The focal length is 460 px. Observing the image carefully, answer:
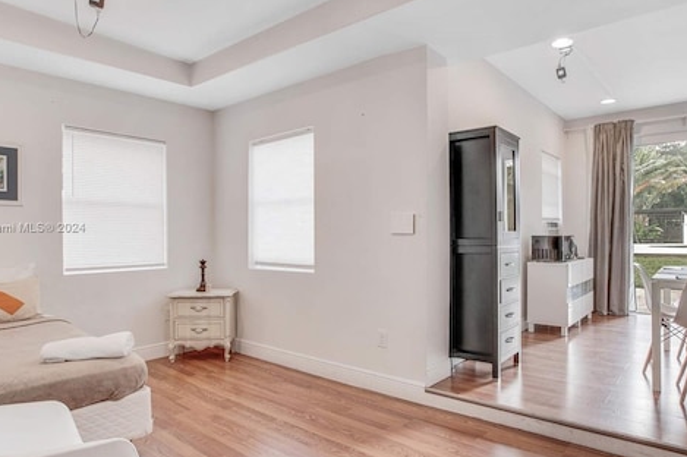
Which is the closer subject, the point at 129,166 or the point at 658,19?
the point at 658,19

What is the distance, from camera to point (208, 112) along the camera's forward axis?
503 cm

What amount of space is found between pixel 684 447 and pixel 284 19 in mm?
3582

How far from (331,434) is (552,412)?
1332 mm

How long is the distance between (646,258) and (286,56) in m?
5.28

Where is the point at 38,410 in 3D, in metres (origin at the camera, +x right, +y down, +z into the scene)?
(-1.21, 0.73, 1.92)

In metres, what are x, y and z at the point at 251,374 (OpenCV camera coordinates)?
(-0.78, 1.24, 4.00)

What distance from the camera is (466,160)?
3.46 m

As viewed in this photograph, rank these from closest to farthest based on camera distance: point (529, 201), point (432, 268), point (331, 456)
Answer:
point (331, 456), point (432, 268), point (529, 201)

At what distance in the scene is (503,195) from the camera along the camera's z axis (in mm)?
3434

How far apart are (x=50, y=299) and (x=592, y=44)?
500 centimetres

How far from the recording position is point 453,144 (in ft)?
11.6

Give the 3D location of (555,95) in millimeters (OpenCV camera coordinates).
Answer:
(2493, -1552, 5322)

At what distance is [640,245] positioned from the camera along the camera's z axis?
19.4ft

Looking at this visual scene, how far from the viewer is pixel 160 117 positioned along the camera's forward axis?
15.2 feet

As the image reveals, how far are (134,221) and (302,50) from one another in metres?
2.31

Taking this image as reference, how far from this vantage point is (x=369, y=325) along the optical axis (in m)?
3.58

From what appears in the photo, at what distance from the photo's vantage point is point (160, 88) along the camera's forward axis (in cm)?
430

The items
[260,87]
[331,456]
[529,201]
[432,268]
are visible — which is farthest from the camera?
[529,201]

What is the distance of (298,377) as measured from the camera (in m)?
3.91

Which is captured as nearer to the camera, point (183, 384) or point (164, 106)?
point (183, 384)

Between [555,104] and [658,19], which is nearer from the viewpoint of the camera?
[658,19]

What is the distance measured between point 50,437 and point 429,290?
7.50ft
